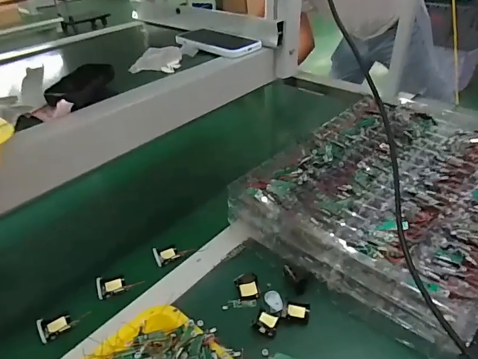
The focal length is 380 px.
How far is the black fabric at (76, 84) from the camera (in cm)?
49.2
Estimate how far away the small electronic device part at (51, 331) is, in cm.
55.7
